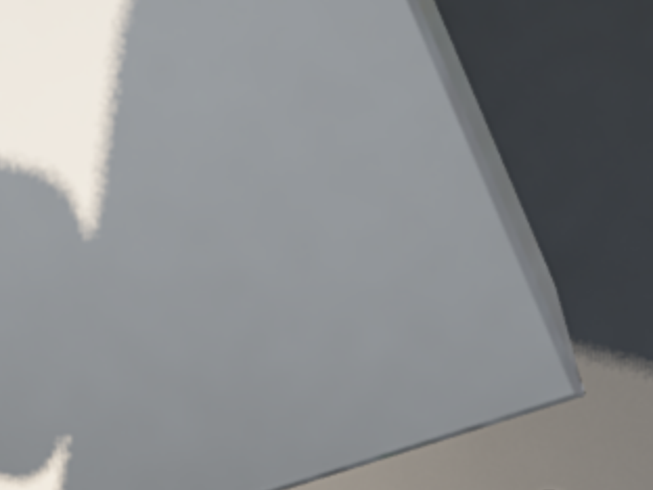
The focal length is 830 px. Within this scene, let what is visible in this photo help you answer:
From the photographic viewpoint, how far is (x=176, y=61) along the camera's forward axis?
3.04 inches

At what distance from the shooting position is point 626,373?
11.7cm

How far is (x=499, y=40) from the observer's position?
111mm

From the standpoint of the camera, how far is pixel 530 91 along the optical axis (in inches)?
4.41

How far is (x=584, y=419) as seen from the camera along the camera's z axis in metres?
0.120

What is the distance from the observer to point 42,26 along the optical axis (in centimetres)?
7.9

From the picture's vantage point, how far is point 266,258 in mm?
79
